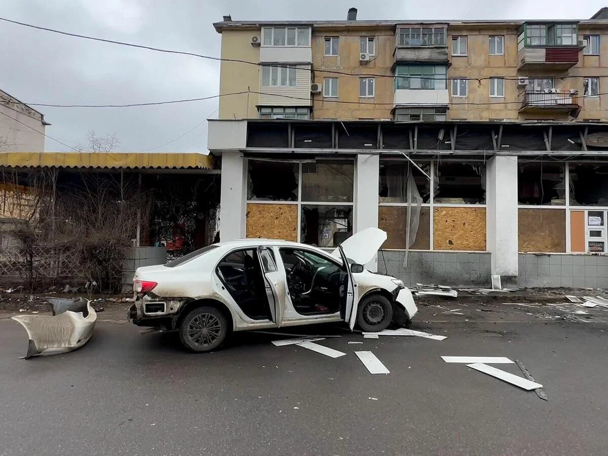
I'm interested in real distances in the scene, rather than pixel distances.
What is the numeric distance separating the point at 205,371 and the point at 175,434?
1401mm

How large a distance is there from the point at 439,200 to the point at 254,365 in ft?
28.8

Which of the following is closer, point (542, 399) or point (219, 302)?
point (542, 399)

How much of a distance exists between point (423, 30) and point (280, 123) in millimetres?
21702

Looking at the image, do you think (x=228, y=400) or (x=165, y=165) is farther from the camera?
(x=165, y=165)

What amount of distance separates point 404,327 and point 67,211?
30.8ft

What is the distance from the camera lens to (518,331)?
6.45 meters

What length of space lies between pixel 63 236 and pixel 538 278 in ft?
42.9

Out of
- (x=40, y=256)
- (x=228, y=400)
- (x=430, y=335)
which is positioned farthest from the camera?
(x=40, y=256)

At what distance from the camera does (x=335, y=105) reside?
28.7 metres

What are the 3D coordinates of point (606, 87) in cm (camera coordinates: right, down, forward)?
(2233, -1039, 2691)

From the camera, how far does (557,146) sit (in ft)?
35.5

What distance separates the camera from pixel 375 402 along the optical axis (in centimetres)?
356

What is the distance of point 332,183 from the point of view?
1180cm

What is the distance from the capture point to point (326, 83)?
94.5ft

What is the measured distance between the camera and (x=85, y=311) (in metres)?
6.23

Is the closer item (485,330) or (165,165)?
(485,330)

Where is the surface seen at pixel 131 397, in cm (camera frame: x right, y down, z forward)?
(-171, 169, 362)

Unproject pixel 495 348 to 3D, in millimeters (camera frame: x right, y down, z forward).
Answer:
(2827, 1778, 5383)

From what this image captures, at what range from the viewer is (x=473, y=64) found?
1090 inches

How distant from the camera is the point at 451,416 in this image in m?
3.28

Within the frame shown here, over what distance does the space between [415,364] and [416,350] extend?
59 centimetres

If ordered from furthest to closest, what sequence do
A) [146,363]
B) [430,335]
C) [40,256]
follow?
[40,256], [430,335], [146,363]
